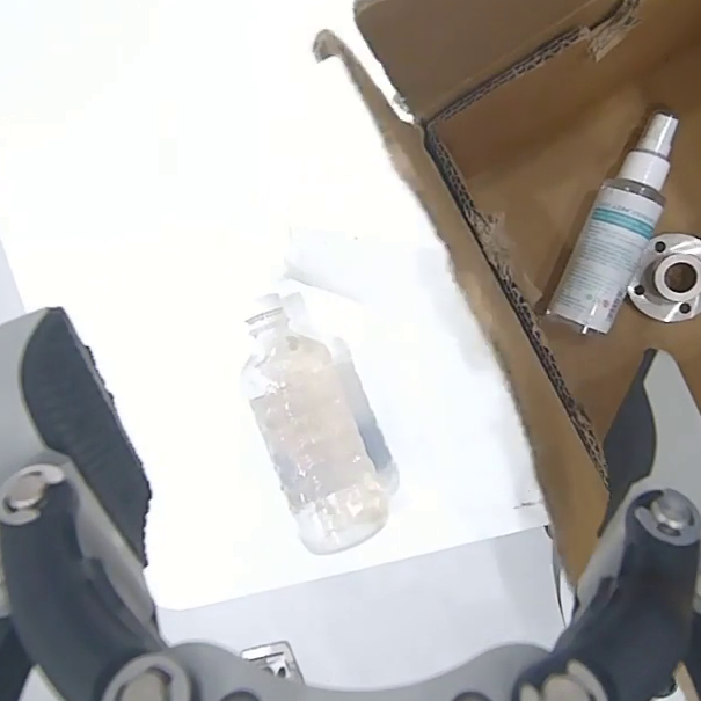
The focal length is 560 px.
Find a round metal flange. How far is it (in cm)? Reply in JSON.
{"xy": [676, 275], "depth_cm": 34.6}
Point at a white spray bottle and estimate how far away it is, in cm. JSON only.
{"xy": [620, 233], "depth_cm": 33.3}
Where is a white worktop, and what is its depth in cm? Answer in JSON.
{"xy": [160, 116], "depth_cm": 40.7}
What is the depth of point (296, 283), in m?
0.40
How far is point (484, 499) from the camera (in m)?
0.39
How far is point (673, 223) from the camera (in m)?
0.35
